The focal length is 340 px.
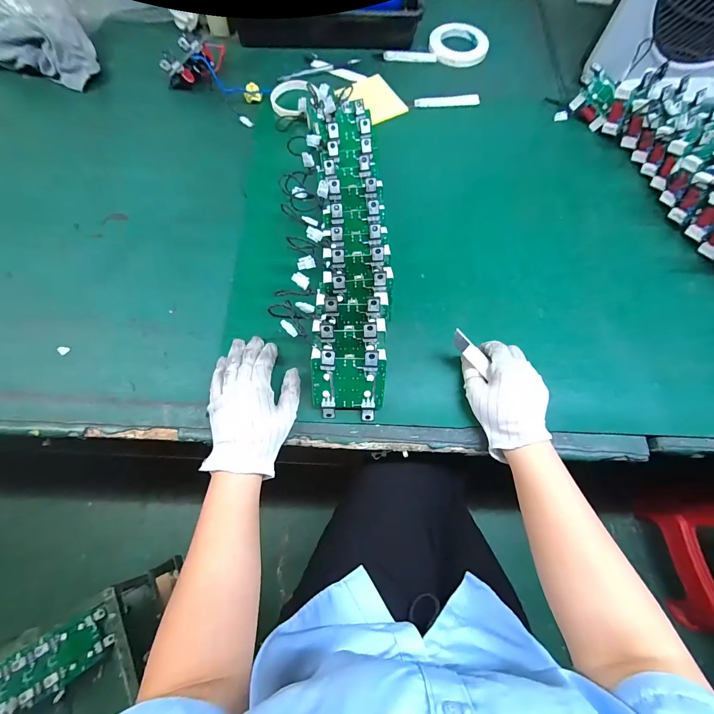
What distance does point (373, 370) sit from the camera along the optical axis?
388 millimetres

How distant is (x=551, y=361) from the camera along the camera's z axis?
46.6cm

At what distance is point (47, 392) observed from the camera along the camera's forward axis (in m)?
0.441

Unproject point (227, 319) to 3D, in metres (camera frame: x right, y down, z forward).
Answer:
(-0.181, -0.053, 0.481)

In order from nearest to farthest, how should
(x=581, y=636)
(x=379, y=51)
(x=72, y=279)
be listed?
(x=581, y=636), (x=72, y=279), (x=379, y=51)

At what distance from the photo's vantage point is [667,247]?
53.4 cm

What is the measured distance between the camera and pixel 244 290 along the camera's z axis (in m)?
0.507

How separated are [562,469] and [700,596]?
1024mm

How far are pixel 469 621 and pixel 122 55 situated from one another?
1.100m

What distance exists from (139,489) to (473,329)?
1117 millimetres

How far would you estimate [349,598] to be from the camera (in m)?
0.429

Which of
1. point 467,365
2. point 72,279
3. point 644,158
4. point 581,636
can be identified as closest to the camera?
point 581,636

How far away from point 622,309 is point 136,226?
741 mm

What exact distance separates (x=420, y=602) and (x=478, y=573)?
11.7cm

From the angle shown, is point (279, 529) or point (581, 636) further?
point (279, 529)

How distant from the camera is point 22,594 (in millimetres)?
1021

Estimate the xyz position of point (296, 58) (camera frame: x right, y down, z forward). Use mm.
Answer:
(-121, -599, 691)

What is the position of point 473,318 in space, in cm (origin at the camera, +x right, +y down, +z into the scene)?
(16.4, -5.4, 48.4)

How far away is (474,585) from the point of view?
471 millimetres

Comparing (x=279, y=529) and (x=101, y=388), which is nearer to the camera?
(x=101, y=388)

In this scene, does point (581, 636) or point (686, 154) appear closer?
point (581, 636)

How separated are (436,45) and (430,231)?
0.458 meters

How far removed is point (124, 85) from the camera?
0.652m
